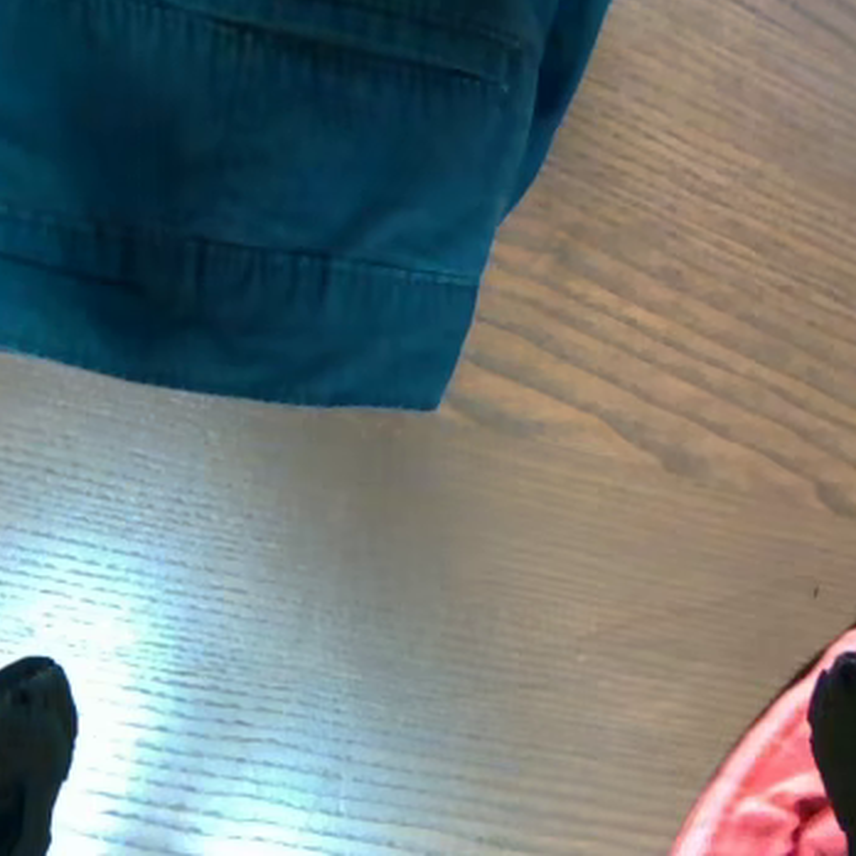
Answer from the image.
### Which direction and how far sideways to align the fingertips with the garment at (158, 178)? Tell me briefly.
For the garment at (158, 178): 0.068 m left.

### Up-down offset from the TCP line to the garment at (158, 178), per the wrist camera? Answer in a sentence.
Shift 0.039 m up to line up.

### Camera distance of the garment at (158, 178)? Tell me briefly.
About 0.189 m.

